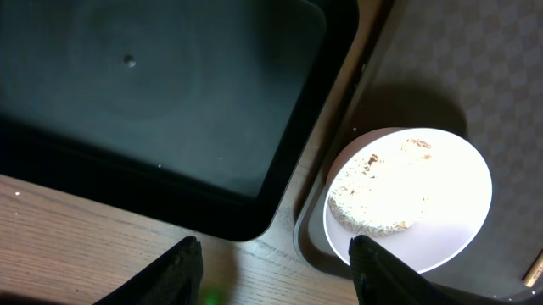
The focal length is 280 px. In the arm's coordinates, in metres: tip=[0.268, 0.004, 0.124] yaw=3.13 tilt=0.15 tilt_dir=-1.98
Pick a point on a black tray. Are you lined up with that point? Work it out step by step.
Black tray: pixel (198, 117)
Spot straight below the gripper: (262, 143)
Gap right in the image ≈ -0.049 m
Gap up in the image ≈ 0.021 m
Image right, in the arm's axes = (cos(yaw), sin(yaw)) = (cos(3.13), sin(3.13)) = (-1.000, 0.012)
Image up, in the arm's axes = (-sin(yaw), cos(yaw)) = (-0.012, -1.000)
Move = gap right × image right + gap up × image up = -0.049 × (-1.000, 0.012) + 0.021 × (-0.012, -1.000) = (0.049, -0.022) m
New position = tip + move = (0.268, 0.004) + (0.049, -0.022) = (0.317, -0.018) m
Distance to move = √(0.049² + (-0.022)²) = 0.054 m
Lined up (within 0.02 m)? 0.054 ≥ 0.02, so no
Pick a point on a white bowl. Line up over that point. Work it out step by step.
White bowl: pixel (430, 242)
Spot straight below the gripper: (262, 143)
Gap right in the image ≈ 0.138 m
Gap up in the image ≈ -0.077 m
Image right, in the arm's axes = (cos(yaw), sin(yaw)) = (cos(3.13), sin(3.13)) = (-1.000, 0.012)
Image up, in the arm's axes = (-sin(yaw), cos(yaw)) = (-0.012, -1.000)
Move = gap right × image right + gap up × image up = 0.138 × (-1.000, 0.012) + (-0.077) × (-0.012, -1.000) = (-0.137, 0.079) m
New position = tip + move = (0.268, 0.004) + (-0.137, 0.079) = (0.131, 0.083) m
Distance to move = √((-0.137)² + 0.079²) = 0.158 m
Lined up to begin with (within 0.02 m)? 0.158 ≥ 0.02, so no
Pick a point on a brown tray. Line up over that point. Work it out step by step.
Brown tray: pixel (485, 271)
Spot straight below the gripper: (262, 143)
Gap right in the image ≈ 0.228 m
Gap up in the image ≈ -0.138 m
Image right, in the arm's axes = (cos(yaw), sin(yaw)) = (cos(3.13), sin(3.13)) = (-1.000, 0.012)
Image up, in the arm's axes = (-sin(yaw), cos(yaw)) = (-0.012, -1.000)
Move = gap right × image right + gap up × image up = 0.228 × (-1.000, 0.012) + (-0.138) × (-0.012, -1.000) = (-0.226, 0.141) m
New position = tip + move = (0.268, 0.004) + (-0.226, 0.141) = (0.042, 0.145) m
Distance to move = √((-0.226)² + 0.141²) = 0.266 m
Lined up to begin with (within 0.02 m)? 0.266 ≥ 0.02, so no
